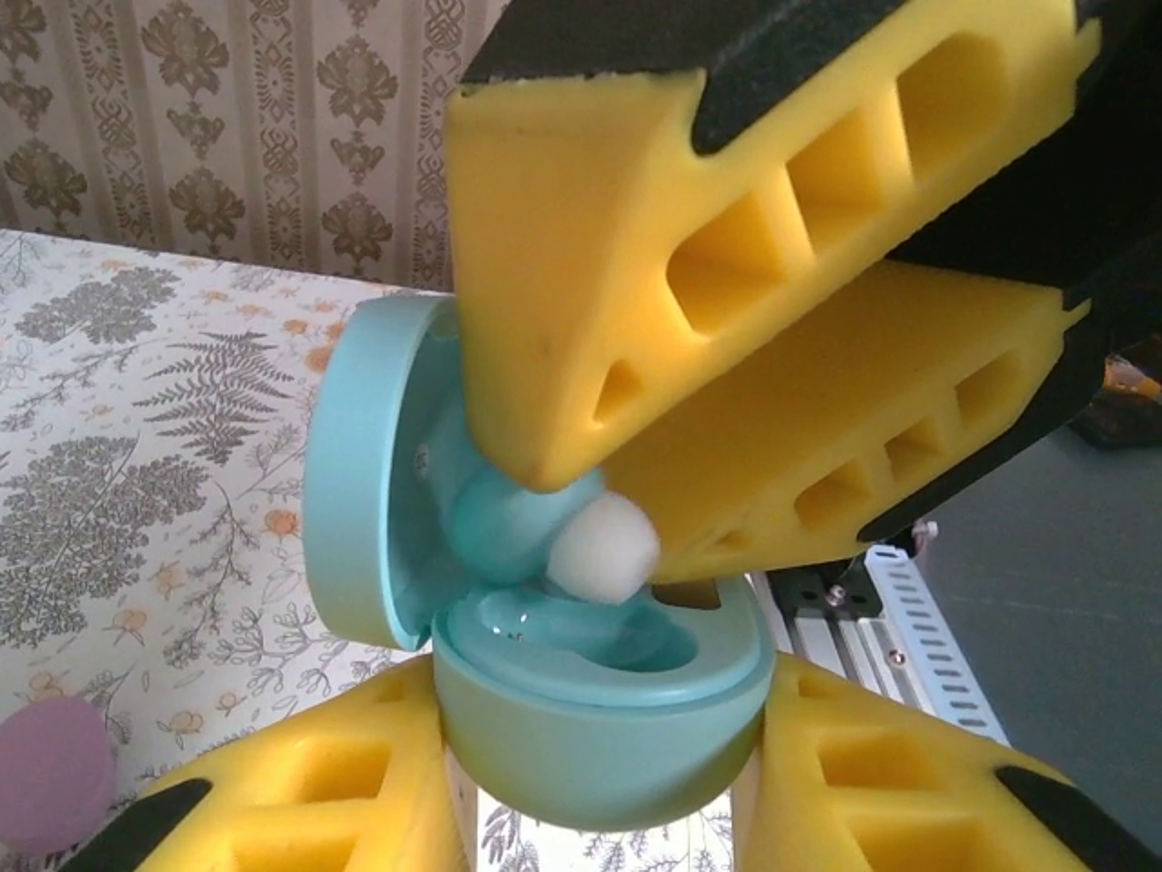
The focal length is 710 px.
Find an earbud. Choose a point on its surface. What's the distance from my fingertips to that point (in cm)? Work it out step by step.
Where the fingertips would meet: at (600, 696), depth ≈ 9.4 cm
Earbud: at (600, 545), depth ≈ 7.6 cm
Ahead = object depth − fingertip depth = 7.6 − 9.4 = -1.8 cm
Right of the fingertips ≈ 0.0 cm
Down from the fingertips ≈ -2.3 cm
Total distance = √(ahead² + right² + down²) = √((-1.8)² + 0.0² + (-2.3)²) = 2.9 cm
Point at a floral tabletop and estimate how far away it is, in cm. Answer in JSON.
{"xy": [128, 473], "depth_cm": 43.1}
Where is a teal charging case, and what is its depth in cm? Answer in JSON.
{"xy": [581, 718], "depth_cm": 6.4}
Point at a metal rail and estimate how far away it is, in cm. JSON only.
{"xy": [899, 627], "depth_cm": 45.8}
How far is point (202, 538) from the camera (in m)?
0.41
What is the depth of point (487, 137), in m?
0.06
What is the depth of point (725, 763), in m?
0.07
